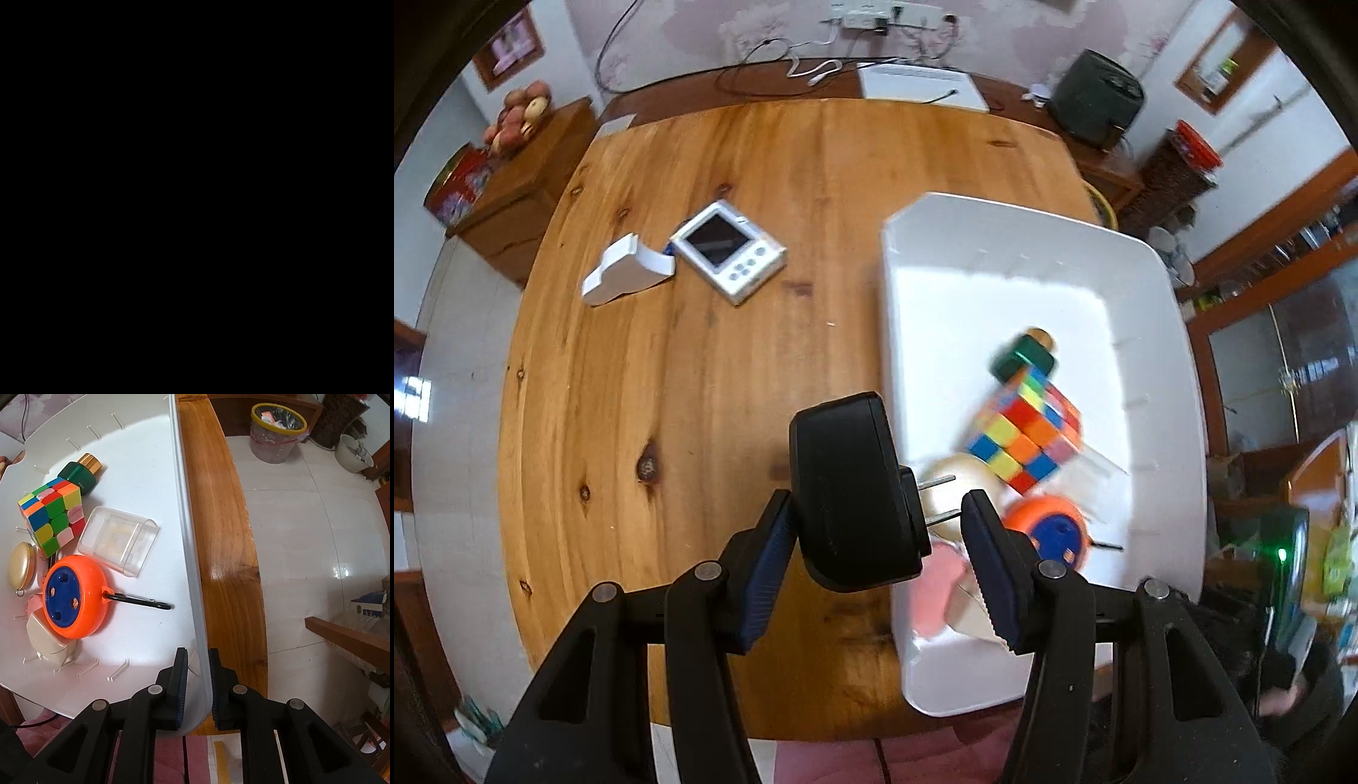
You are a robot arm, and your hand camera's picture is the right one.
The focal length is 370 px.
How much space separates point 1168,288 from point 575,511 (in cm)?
52.5

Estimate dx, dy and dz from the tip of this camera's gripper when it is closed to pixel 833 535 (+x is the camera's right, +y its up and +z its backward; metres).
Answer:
(-0.013, -0.003, 0.028)

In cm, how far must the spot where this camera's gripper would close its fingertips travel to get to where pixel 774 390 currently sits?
15.6

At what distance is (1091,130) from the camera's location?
744 millimetres

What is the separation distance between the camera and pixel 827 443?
10.4cm

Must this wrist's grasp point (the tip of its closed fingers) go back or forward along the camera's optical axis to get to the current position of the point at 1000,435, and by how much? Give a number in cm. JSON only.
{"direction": "forward", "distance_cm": 8.8}

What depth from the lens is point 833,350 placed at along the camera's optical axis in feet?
0.891

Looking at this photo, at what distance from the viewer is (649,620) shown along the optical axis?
0.060m

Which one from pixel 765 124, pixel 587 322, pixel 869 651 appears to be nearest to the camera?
pixel 869 651

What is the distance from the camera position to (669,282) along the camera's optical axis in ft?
0.877

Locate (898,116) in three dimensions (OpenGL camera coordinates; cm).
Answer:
(2.5, 33.8, -34.1)

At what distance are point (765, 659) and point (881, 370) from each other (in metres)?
0.237

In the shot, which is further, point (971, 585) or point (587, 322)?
point (587, 322)

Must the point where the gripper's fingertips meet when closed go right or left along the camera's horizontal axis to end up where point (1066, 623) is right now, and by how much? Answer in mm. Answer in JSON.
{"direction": "right", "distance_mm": 37}

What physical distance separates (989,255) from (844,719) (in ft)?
1.282

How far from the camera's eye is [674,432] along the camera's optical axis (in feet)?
0.802

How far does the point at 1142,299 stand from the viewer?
260mm

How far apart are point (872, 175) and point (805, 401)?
23.1 cm

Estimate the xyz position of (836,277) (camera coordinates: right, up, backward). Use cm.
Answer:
(-3.3, 10.1, -28.5)

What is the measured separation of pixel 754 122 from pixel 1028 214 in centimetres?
32.4

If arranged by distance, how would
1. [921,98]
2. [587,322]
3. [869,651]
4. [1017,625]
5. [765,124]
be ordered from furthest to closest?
[921,98] → [765,124] → [587,322] → [869,651] → [1017,625]

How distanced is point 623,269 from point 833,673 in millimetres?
345

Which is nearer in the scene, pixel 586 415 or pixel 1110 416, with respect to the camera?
pixel 586 415

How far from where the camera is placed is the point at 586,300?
240 mm

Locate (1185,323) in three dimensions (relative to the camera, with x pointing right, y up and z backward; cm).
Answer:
(137.8, 35.3, -120.0)

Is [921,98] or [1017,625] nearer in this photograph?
[1017,625]

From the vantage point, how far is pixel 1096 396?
29.2cm
